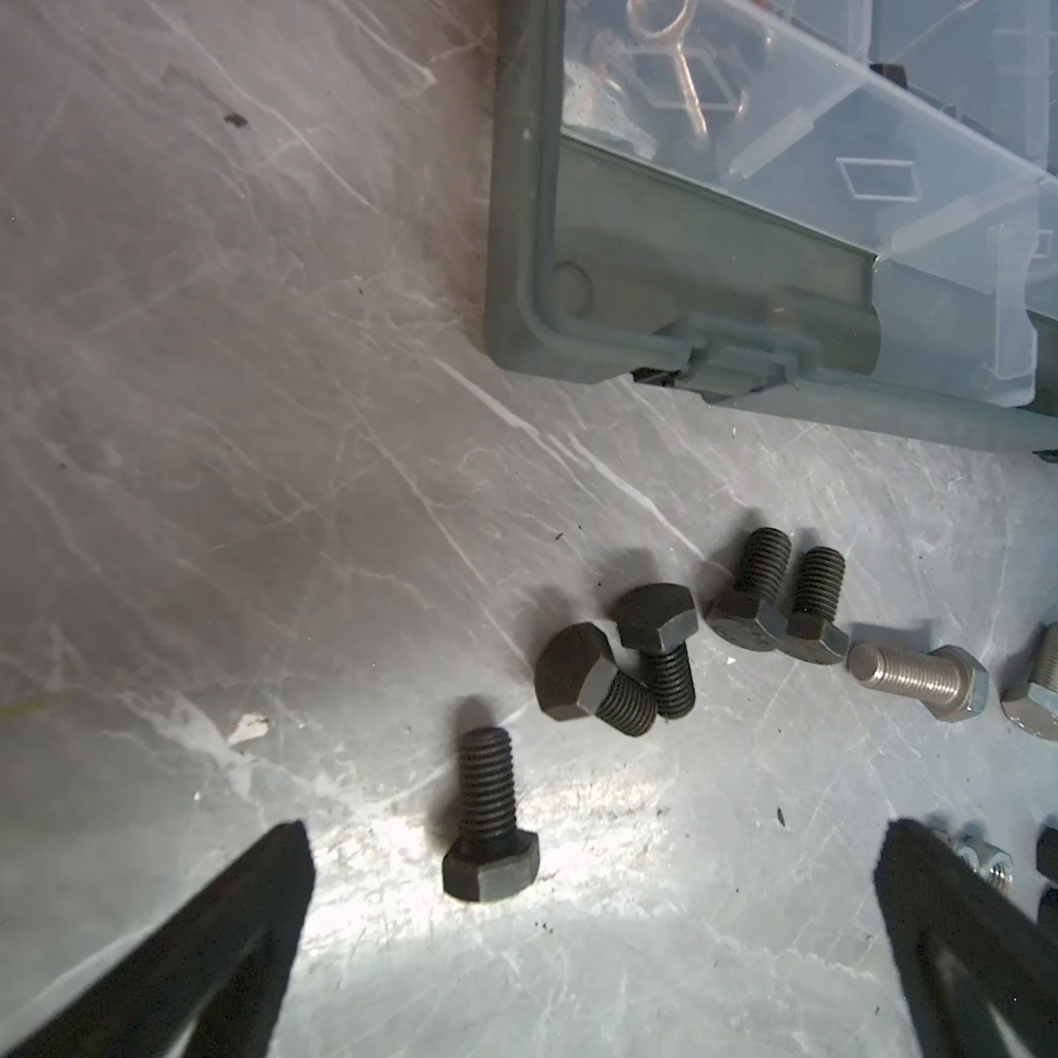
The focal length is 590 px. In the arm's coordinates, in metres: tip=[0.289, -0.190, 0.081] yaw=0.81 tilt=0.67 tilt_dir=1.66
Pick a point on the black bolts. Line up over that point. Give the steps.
Black bolts: pixel (488, 824)
Where the gripper would land: (481, 745)
Offset right in the picture: about 0.001 m
Offset up in the picture: about -0.017 m
Picture right, in the arm's axes = (cos(yaw), sin(yaw)) = (cos(0.81), sin(0.81)) = (0.689, 0.724)
Picture up, in the arm's axes = (-sin(yaw), cos(yaw)) = (-0.724, 0.689)
Move = offset right * picture right + offset up * picture up = 0.001 * (0.689, 0.724) + (-0.017) * (-0.724, 0.689) = (0.013, -0.011) m
New position = tip + move = (0.289, -0.190) + (0.013, -0.011) = (0.302, -0.201) m
Distance to move = sqrt(0.013^2 + (-0.011)^2) = 0.017 m
Lined up already (within 0.02 m)? 0.017 < 0.02, so yes
